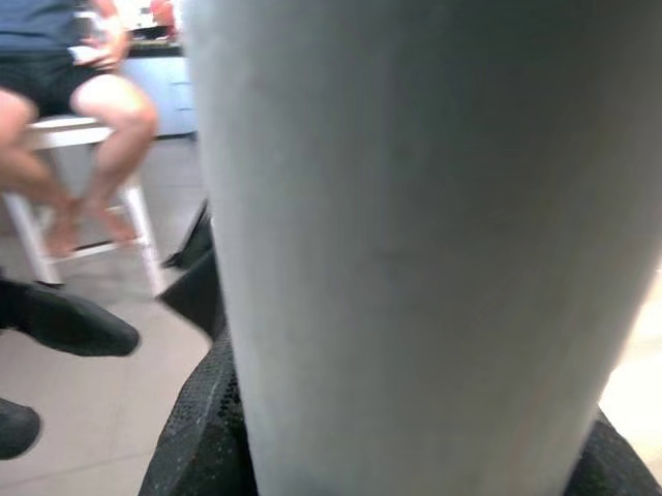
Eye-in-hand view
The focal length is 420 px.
Determine the distance from the point at (598, 470) to the point at (508, 432). Report lengths in cm. No need to be exact. Use a full sentence. Measured in 3D, the distance from the point at (598, 470) to the point at (508, 432) is 2 cm.
Now determine: the point at (10, 164) or the point at (508, 432), which is farther from the camera? Use a full sentence. Between the point at (10, 164) and the point at (508, 432), the more distant from the lens is the point at (10, 164).
If I drew a straight line from the point at (459, 177) to the point at (10, 164), how long would it be? Report lengths in cm. No need to be exact. Reply in plain English. Straight-line distance, the point at (459, 177) to the point at (10, 164): 113 cm.
How far is the point at (598, 470) from me, looking through this camera? Report lengths in cm. No need to be exact. Answer in a sentence. The camera's distance to the point at (598, 470) comes out to 6 cm.
the depth at the point at (43, 289)? Report lengths in cm. No need to be exact. Use a full sentence. Seen from the camera, the point at (43, 289) lies at a depth of 18 cm.
